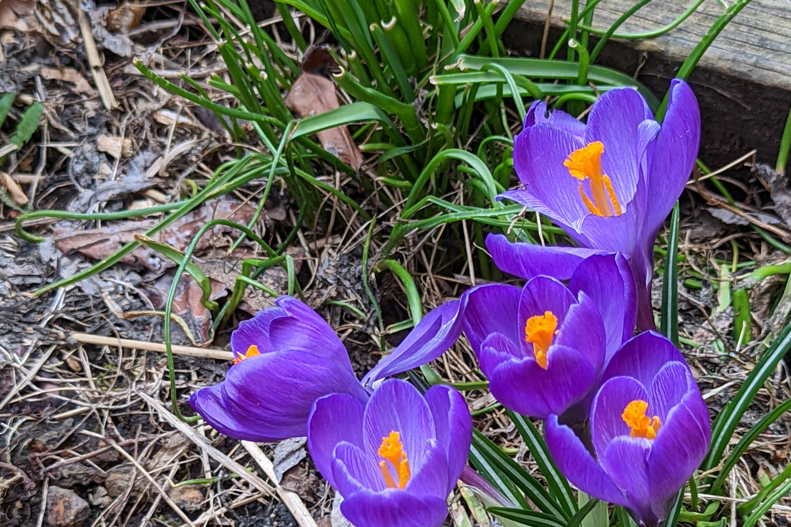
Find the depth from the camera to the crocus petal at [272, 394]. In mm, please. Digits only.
358
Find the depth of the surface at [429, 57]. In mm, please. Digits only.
547
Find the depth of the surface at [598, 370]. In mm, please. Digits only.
354
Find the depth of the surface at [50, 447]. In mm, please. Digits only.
523
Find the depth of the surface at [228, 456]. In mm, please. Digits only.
517
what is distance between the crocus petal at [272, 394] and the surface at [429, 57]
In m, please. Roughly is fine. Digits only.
0.24
